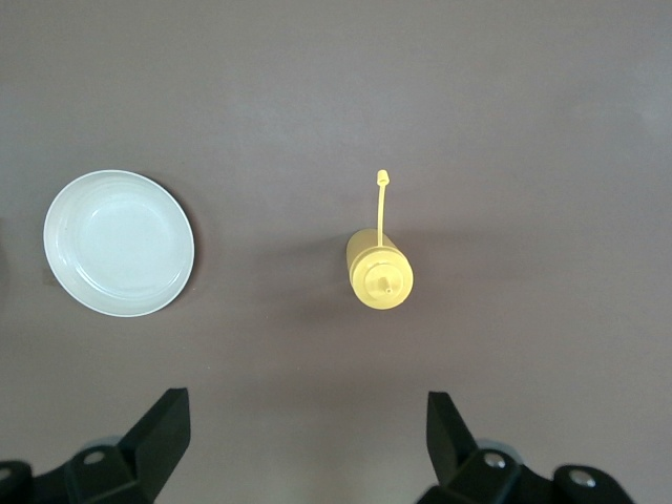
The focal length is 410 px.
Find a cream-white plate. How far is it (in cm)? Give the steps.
Location: (118, 233)
Edges: (44, 243), (193, 243)
Span in pixels = 193 - 44 = 149 px
Actual span ~ 19.8 cm
Distance from the camera = focal length * actual span / span in pixels = 410 * 19.8 / 149 = 54.5 cm
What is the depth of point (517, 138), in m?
0.544
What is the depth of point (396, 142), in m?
0.542
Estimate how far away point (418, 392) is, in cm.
60.9
